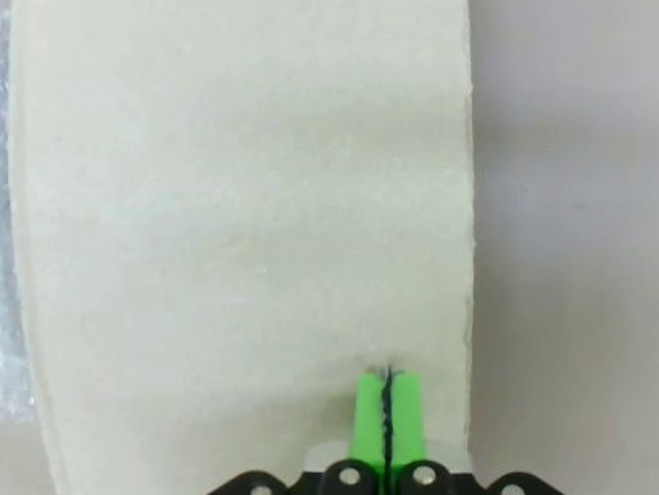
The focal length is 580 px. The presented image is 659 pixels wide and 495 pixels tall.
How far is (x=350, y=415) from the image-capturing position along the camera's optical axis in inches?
5.52

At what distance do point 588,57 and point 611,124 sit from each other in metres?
0.03

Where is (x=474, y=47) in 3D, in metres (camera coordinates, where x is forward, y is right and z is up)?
(0.203, 0.054, 0.076)

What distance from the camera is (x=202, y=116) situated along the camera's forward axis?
13.0cm

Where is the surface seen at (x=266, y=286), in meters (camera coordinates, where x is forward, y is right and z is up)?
(0.136, -0.015, -0.009)

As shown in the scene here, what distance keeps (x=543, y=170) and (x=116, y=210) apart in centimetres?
15.1

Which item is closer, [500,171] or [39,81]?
[39,81]

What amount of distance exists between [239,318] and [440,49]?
0.08m

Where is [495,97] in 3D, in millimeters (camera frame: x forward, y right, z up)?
(204, 62, 56)

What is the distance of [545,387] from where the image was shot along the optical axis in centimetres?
21.5

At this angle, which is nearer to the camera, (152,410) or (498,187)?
(152,410)

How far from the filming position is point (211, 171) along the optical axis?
0.13 meters

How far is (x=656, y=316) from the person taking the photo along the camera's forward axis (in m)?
0.20

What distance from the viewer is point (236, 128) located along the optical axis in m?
0.13

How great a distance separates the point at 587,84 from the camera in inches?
7.72

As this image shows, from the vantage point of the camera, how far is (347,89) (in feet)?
0.42

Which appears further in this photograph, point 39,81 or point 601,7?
point 601,7

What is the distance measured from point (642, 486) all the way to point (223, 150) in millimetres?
221

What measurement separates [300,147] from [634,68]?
0.14 meters

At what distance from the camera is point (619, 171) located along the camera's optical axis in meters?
0.20
